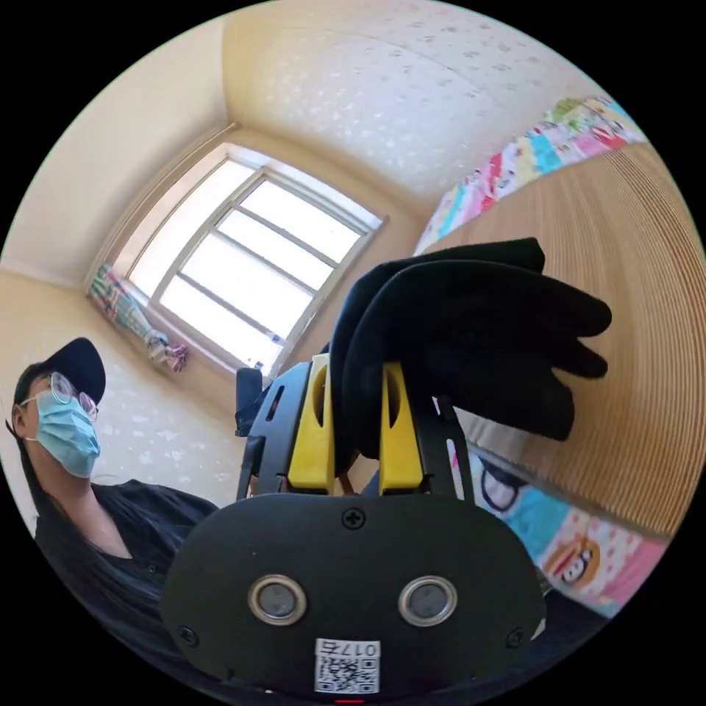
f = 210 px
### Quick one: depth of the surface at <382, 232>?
roughly 1.66 m

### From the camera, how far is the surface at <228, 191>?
roughly 1.45 m

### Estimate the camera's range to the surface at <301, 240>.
roughly 1.63 m

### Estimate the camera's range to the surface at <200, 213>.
roughly 1.40 m

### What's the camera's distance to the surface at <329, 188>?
roughly 1.48 m

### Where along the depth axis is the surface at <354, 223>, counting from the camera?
roughly 1.71 m

